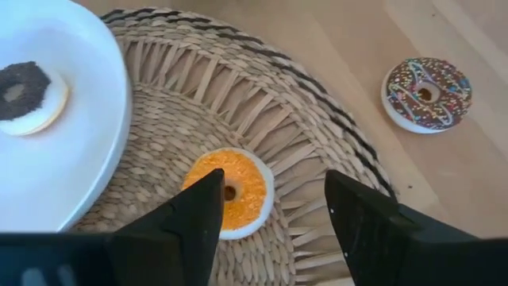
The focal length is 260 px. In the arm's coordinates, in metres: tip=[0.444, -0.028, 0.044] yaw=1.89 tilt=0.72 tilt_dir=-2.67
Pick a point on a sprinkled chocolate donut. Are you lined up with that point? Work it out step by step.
Sprinkled chocolate donut: pixel (429, 94)
Going straight down, the gripper lands at: (283, 200)
Gap right in the picture ≈ 0.091 m
Gap up in the picture ≈ 0.061 m
Picture right, in the arm's axes = (cos(yaw), sin(yaw)) = (cos(1.89), sin(1.89)) = (-0.314, 0.949)
Picture up, in the arm's axes = (-sin(yaw), cos(yaw)) = (-0.949, -0.314)
Move = gap right × picture right + gap up × picture up = 0.091 × (-0.314, 0.949) + 0.061 × (-0.949, -0.314) = (-0.086, 0.067) m
Target = tip + move = (0.444, -0.028) + (-0.086, 0.067) = (0.358, 0.039) m
Length of the move = √((-0.086)² + 0.067²) = 0.109 m
Lined up (within 0.02 m)? 0.109 ≥ 0.02, so no
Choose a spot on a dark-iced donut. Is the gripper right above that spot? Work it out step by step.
Dark-iced donut: pixel (23, 94)
Going straight down, the gripper lands at: (283, 200)
Gap right in the picture ≈ -0.160 m
Gap up in the picture ≈ 0.063 m
Picture right, in the arm's axes = (cos(yaw), sin(yaw)) = (cos(1.89), sin(1.89)) = (-0.314, 0.949)
Picture up, in the arm's axes = (-sin(yaw), cos(yaw)) = (-0.949, -0.314)
Move = gap right × picture right + gap up × picture up = -0.160 × (-0.314, 0.949) + 0.063 × (-0.949, -0.314) = (-0.010, -0.172) m
Target = tip + move = (0.444, -0.028) + (-0.010, -0.172) = (0.434, -0.200) m
Length of the move = √((-0.010)² + (-0.172)²) = 0.172 m
Lined up (within 0.02 m)? 0.172 ≥ 0.02, so no
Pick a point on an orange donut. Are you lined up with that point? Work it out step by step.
Orange donut: pixel (230, 191)
Going straight down, the gripper lands at: (283, 200)
Gap right in the picture ≈ -0.026 m
Gap up in the picture ≈ 0.002 m
Picture right, in the arm's axes = (cos(yaw), sin(yaw)) = (cos(1.89), sin(1.89)) = (-0.314, 0.949)
Picture up, in the arm's axes = (-sin(yaw), cos(yaw)) = (-0.949, -0.314)
Move = gap right × picture right + gap up × picture up = -0.026 × (-0.314, 0.949) + 0.002 × (-0.949, -0.314) = (0.006, -0.025) m
Target = tip + move = (0.444, -0.028) + (0.006, -0.025) = (0.450, -0.053) m
Length of the move = √(0.006² + (-0.025)²) = 0.026 m
Lined up (within 0.02 m)? 0.026 ≥ 0.02, so no
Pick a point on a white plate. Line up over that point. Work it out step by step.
White plate: pixel (55, 151)
Going straight down, the gripper lands at: (283, 200)
Gap right in the picture ≈ -0.149 m
Gap up in the picture ≈ 0.033 m
Picture right, in the arm's axes = (cos(yaw), sin(yaw)) = (cos(1.89), sin(1.89)) = (-0.314, 0.949)
Picture up, in the arm's axes = (-sin(yaw), cos(yaw)) = (-0.949, -0.314)
Move = gap right × picture right + gap up × picture up = -0.149 × (-0.314, 0.949) + 0.033 × (-0.949, -0.314) = (0.015, -0.152) m
Target = tip + move = (0.444, -0.028) + (0.015, -0.152) = (0.459, -0.180) m
Length of the move = √(0.015² + (-0.152)²) = 0.153 m
Lined up before the move (within 0.02 m)? 0.153 ≥ 0.02, so no
